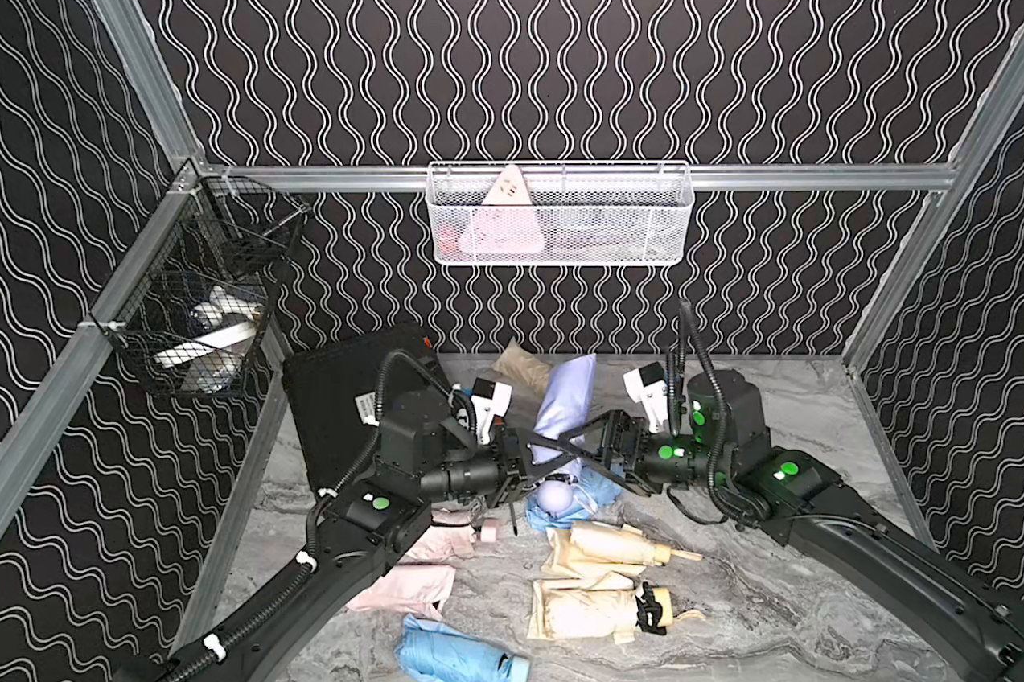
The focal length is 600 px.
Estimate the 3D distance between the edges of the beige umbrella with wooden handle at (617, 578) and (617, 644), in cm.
9.3
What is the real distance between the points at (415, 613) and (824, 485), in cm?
59.3
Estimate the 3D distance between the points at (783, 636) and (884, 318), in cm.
66.3
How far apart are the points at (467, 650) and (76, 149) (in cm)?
79.1
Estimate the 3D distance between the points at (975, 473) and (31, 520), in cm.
124.2
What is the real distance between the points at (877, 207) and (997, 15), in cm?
28.1
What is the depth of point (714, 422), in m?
0.57
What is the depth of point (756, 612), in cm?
89.9
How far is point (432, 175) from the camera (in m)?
0.93
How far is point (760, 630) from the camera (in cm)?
88.3
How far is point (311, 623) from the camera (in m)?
0.49
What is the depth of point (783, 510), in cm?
53.9
